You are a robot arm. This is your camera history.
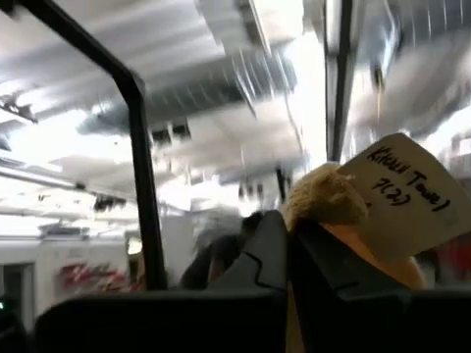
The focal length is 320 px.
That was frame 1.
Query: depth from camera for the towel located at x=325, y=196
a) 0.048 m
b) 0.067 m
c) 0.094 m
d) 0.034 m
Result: c
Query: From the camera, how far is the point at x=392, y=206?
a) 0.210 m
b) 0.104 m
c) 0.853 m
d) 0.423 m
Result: b
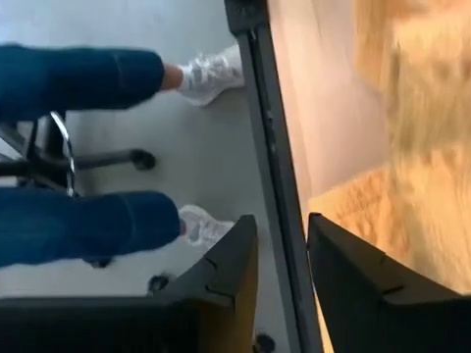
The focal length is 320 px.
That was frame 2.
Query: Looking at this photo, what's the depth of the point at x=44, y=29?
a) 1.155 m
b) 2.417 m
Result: a
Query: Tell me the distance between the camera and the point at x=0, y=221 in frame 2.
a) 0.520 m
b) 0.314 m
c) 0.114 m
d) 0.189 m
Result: a
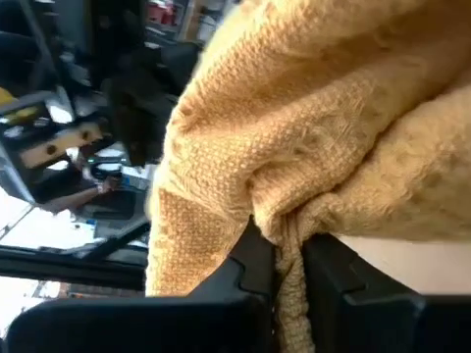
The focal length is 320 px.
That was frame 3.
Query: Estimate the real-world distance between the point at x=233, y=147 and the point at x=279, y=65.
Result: 0.026 m
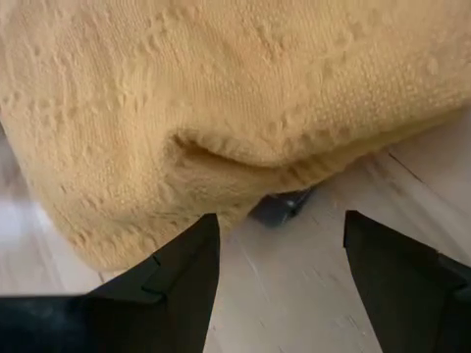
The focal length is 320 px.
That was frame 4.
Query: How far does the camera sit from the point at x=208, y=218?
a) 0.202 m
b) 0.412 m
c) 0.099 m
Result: c
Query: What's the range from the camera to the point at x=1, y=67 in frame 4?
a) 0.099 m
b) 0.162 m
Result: b
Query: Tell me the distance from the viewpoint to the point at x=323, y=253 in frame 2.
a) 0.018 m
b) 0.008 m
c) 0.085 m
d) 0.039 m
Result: c
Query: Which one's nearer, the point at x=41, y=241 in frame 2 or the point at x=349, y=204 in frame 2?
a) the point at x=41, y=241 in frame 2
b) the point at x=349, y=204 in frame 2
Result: b
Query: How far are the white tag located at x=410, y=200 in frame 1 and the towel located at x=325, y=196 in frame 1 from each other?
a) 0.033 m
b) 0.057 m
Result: a
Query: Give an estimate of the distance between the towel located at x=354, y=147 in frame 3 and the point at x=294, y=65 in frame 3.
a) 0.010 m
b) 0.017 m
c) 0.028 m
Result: c
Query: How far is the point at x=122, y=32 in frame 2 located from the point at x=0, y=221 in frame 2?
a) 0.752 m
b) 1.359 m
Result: a
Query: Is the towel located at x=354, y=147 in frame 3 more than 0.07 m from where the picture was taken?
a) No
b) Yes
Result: b
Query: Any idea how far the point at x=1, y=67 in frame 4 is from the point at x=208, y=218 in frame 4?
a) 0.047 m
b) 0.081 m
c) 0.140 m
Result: c
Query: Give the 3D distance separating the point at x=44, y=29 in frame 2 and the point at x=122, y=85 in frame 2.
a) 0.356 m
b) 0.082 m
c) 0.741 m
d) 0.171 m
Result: c
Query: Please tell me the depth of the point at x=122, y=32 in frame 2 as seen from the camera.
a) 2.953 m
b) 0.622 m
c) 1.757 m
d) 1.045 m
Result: d
